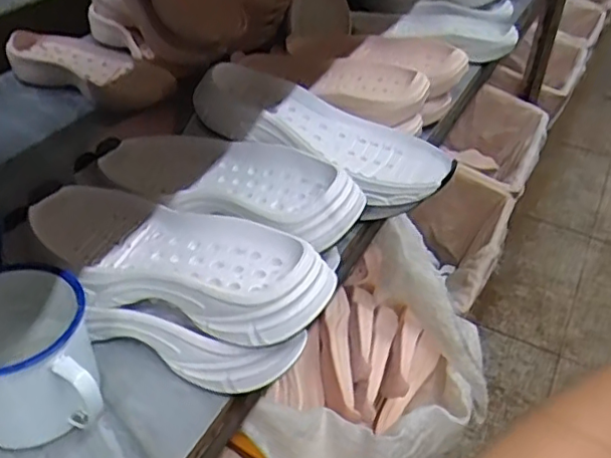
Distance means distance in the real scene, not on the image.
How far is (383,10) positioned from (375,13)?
25mm

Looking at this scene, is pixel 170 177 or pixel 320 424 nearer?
pixel 170 177

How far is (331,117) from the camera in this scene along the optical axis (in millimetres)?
707

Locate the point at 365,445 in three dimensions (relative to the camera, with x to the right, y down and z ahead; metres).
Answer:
(0.082, 0.296, 0.846)

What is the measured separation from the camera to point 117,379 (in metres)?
0.514

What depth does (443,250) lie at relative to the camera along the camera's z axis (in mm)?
1706

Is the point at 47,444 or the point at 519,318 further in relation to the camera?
the point at 519,318

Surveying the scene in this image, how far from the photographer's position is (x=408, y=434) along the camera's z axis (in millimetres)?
845

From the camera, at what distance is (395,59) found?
2.586 feet

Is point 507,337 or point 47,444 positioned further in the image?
point 507,337

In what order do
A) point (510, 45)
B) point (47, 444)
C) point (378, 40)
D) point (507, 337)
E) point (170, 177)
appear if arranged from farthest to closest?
point (507, 337), point (510, 45), point (378, 40), point (170, 177), point (47, 444)

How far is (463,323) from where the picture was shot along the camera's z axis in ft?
3.416

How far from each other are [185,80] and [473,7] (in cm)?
47.4

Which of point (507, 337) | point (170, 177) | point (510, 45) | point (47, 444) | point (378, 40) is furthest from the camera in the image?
point (507, 337)

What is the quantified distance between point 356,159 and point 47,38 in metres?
0.544

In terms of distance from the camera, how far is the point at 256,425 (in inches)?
32.47

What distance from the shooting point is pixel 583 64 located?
2.029 metres

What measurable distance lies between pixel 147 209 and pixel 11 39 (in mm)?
514

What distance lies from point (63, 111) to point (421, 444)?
26.79 inches

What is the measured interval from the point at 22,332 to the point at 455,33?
81.8 centimetres

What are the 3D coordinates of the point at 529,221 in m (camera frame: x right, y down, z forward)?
(0.796, -0.027, 2.205)

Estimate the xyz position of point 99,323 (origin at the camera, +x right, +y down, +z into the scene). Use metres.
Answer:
(-0.174, 0.080, 0.524)

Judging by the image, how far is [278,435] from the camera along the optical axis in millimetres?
831
